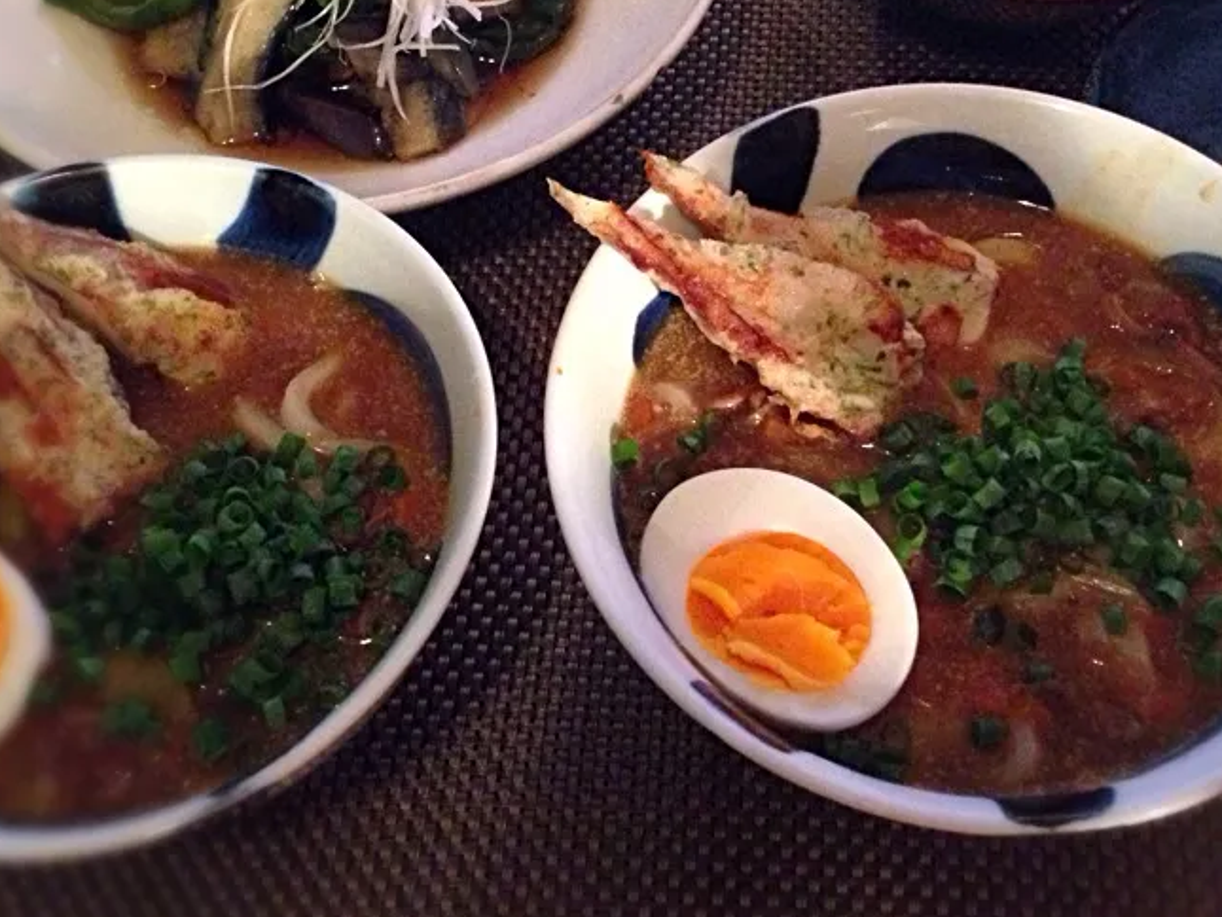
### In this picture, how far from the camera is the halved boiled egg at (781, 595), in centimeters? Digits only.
32.3

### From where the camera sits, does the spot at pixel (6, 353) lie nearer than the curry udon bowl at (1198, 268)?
Yep.

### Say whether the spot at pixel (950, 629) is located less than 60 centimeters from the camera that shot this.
Yep.

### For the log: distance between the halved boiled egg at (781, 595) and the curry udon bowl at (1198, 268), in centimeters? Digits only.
12.1

